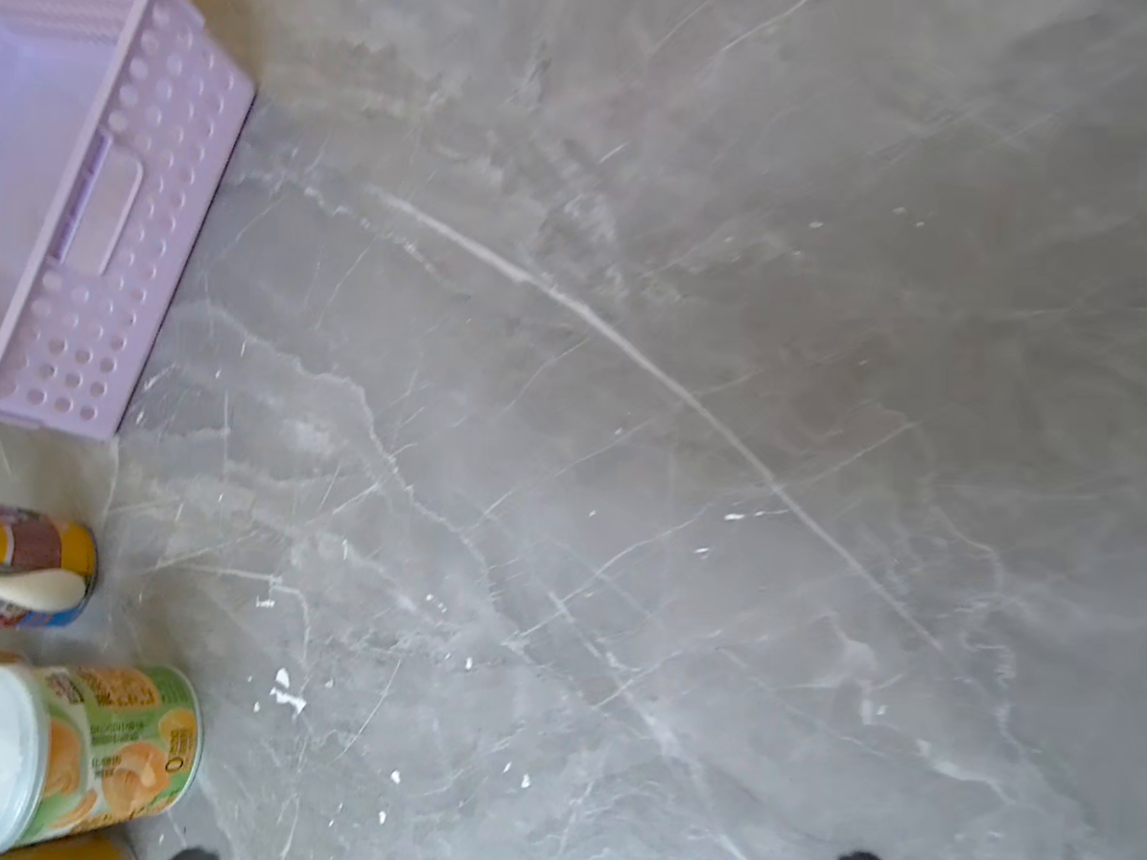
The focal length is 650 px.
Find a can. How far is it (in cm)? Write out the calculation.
Position in the image: (62, 751)
Edge pixels: (40, 669), (81, 831)
Size in pixels = √((81 − 40)² + (831 − 669)²) = 167 px
True size ≈ 7.4 cm
Distance = focal length × true size ÷ size in pixels = 650 × 7.4 ÷ 167 = 28.8 cm
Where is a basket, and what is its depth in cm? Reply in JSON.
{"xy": [42, 108], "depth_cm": 53.1}
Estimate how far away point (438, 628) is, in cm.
29.9
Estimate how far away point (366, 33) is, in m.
0.392
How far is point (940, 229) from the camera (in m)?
0.241
